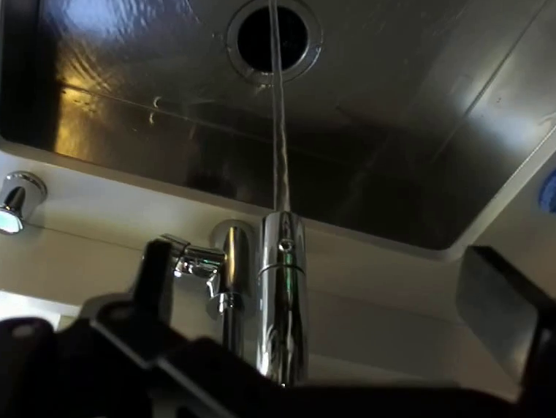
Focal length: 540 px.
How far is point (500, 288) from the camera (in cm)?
13.8
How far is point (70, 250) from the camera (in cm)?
62.9
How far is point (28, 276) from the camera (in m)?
0.586
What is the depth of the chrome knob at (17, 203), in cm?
56.9
